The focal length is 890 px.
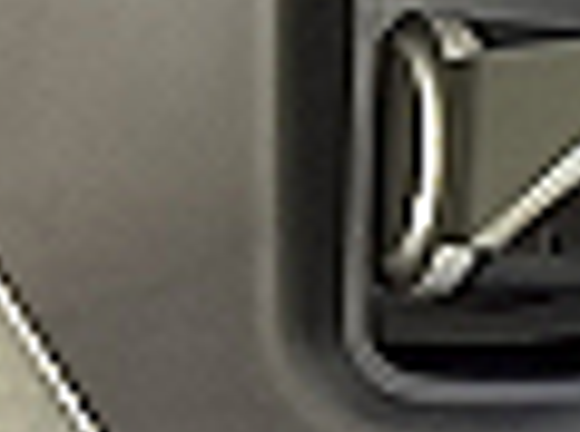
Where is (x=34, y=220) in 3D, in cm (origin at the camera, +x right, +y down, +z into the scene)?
(-10.4, 0.2, 39.1)

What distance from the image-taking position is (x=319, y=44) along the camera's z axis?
0.416 metres

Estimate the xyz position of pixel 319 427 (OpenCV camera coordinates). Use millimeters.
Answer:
(14, 95, 406)

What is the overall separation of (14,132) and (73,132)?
0.91 inches

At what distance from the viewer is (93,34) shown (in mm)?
404

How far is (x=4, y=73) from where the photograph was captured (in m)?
0.396

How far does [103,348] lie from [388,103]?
158 mm

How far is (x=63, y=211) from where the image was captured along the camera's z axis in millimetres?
393

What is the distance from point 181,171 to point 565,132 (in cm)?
18.0

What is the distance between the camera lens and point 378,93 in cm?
38.4

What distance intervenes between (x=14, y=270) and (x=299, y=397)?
0.132 m

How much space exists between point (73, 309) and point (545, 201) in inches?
7.98

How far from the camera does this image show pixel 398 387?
0.391 m

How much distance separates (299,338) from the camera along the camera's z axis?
40.5 centimetres

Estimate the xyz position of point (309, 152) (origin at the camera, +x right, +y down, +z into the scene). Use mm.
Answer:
(10, -29, 411)

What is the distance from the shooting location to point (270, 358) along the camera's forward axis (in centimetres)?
40.3

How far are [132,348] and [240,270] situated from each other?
0.183ft

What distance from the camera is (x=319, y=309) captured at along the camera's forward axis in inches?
16.03
